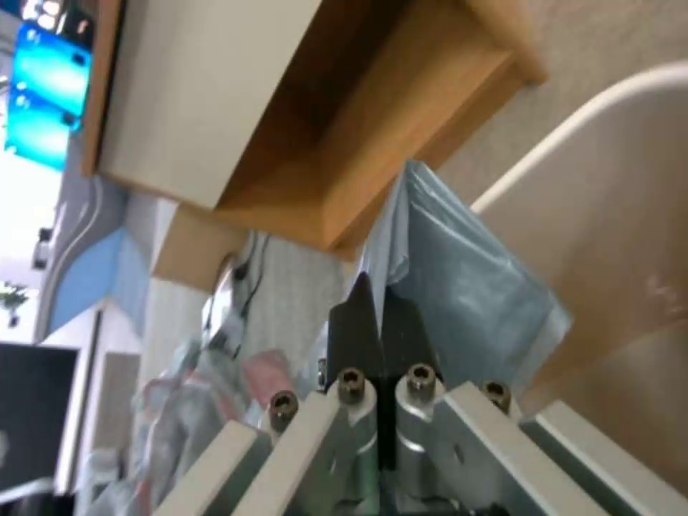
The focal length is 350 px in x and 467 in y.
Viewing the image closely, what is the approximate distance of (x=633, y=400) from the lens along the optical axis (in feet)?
1.08

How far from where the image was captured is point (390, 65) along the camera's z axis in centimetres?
58.3

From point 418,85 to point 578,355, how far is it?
34.3 cm

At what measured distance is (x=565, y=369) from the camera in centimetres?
36.8

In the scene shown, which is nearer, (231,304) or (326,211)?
(326,211)

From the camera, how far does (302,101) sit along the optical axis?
29.86 inches

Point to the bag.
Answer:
(466, 287)

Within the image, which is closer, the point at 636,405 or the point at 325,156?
the point at 636,405

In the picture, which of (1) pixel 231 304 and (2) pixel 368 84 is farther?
(1) pixel 231 304

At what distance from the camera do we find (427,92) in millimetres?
509

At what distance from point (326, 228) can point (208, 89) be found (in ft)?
1.00

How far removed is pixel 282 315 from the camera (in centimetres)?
88.8

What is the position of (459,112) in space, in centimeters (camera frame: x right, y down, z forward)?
(15.6, -15.1, 47.9)

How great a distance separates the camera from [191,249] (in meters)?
1.13

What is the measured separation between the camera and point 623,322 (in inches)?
12.29

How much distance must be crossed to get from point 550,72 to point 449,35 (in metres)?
0.14

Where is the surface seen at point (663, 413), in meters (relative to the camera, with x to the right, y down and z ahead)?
(0.287, 0.104, 0.313)

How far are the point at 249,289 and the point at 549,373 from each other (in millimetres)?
871
